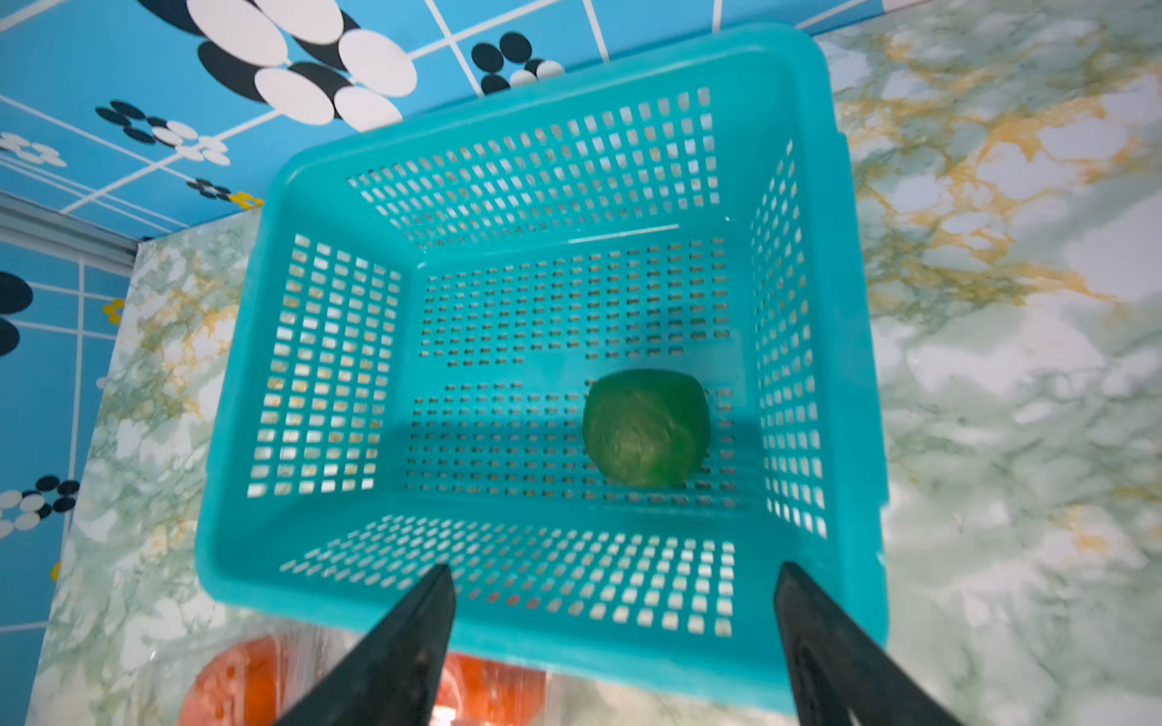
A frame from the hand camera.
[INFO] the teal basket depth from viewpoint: 30.8 cm.
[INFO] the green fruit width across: 6.9 cm.
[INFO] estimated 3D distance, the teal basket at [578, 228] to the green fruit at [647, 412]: 16.2 cm.
